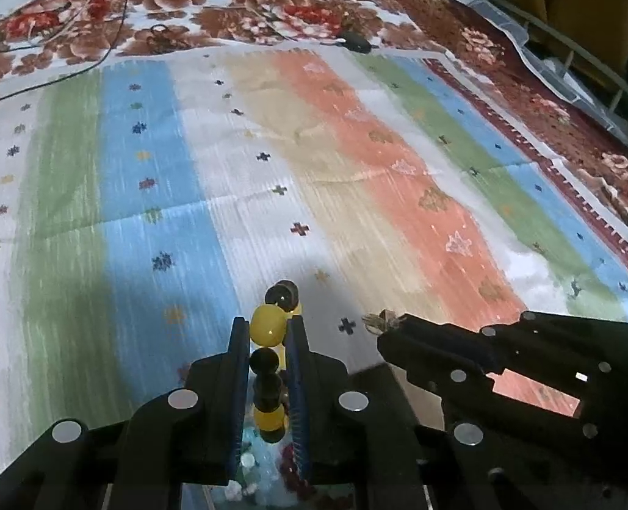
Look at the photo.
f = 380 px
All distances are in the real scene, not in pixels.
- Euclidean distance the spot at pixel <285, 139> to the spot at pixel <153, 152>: 0.17 meters
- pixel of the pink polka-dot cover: not visible
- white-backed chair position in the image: not in the image
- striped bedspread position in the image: <138, 178>
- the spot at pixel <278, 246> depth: 0.37 meters
